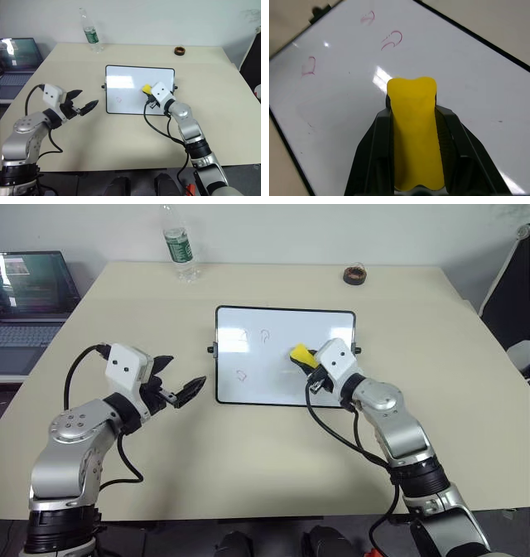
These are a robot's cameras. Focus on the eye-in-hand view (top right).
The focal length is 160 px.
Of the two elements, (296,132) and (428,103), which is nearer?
(428,103)

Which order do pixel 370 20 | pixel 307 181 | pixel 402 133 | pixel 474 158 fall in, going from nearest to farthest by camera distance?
pixel 474 158, pixel 402 133, pixel 307 181, pixel 370 20

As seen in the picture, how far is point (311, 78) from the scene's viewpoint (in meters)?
0.17

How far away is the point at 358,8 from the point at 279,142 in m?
0.17

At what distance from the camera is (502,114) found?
0.12 metres

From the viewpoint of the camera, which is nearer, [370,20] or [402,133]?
[402,133]

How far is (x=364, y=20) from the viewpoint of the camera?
187mm

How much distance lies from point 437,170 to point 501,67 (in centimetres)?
10.8

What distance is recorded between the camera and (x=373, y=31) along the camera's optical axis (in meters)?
0.18

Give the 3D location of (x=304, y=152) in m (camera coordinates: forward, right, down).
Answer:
(0.140, -0.082, 0.048)

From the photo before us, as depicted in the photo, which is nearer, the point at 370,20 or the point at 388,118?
the point at 388,118

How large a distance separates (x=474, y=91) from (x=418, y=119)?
0.07 meters

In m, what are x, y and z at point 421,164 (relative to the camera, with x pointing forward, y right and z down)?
(0.082, 0.012, 0.034)

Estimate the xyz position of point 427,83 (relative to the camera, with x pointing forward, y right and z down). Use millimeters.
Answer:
(105, 20, -10)

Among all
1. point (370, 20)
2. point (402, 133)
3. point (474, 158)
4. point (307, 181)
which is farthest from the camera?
point (370, 20)

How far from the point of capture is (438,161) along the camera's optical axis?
0.08 metres

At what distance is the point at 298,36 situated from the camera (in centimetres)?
19.9

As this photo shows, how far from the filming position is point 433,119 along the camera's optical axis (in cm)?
9.2

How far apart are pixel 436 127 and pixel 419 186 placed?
31 millimetres

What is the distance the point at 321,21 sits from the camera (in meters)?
0.20

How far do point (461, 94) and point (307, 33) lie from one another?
0.19 m

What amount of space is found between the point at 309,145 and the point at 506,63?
0.610ft

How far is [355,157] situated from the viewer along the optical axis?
0.208ft
